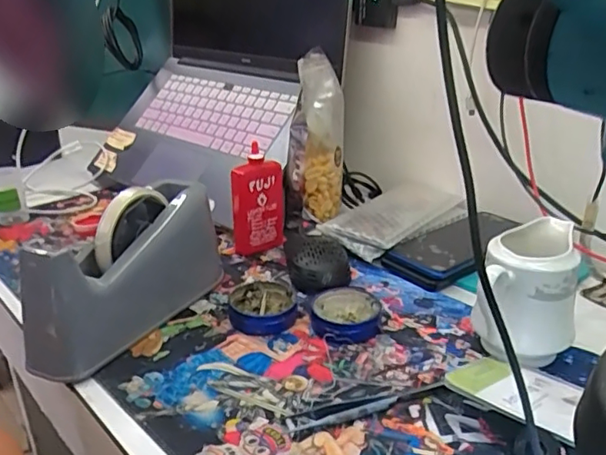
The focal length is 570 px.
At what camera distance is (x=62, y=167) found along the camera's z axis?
3.311 feet

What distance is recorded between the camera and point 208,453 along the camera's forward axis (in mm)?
367

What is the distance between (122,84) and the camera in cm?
105.8

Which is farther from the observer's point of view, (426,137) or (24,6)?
(24,6)

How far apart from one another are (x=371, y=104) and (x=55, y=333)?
59.5 cm

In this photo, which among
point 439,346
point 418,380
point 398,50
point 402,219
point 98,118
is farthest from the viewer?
point 98,118

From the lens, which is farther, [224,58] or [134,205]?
[224,58]

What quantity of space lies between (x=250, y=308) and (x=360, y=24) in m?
0.445

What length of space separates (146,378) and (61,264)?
0.109 metres

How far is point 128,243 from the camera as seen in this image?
0.488 m

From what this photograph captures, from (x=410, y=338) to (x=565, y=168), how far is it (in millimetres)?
288

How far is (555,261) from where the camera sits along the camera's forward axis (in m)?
0.413

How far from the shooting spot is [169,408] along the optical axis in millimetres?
407

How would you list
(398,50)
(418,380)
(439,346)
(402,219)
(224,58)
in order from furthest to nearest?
(224,58) > (398,50) > (402,219) > (439,346) > (418,380)

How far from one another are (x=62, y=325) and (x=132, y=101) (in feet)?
2.310

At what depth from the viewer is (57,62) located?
1.113 m

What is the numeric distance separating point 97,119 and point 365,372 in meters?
0.841

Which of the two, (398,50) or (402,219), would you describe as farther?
(398,50)

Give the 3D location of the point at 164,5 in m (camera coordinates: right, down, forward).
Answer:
(-0.236, -0.380, 0.968)

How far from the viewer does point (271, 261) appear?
618 mm

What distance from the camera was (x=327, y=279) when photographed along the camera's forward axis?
0.550 m

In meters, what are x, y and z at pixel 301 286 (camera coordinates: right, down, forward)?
(-0.001, 0.058, 0.555)

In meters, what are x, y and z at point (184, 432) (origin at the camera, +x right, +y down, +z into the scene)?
(-0.080, 0.139, 0.384)
